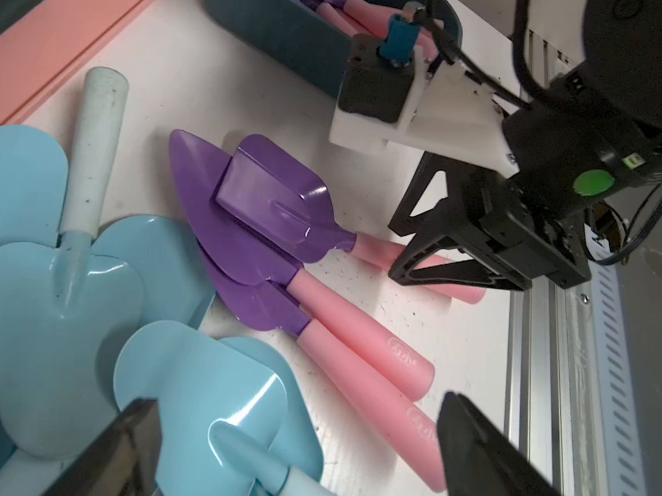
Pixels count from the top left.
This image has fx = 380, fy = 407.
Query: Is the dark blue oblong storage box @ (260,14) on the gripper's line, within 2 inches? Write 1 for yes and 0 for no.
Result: 0
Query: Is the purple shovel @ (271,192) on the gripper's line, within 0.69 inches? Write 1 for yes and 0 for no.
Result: 0
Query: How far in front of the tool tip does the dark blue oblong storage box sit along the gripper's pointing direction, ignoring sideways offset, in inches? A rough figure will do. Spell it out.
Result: eleven inches
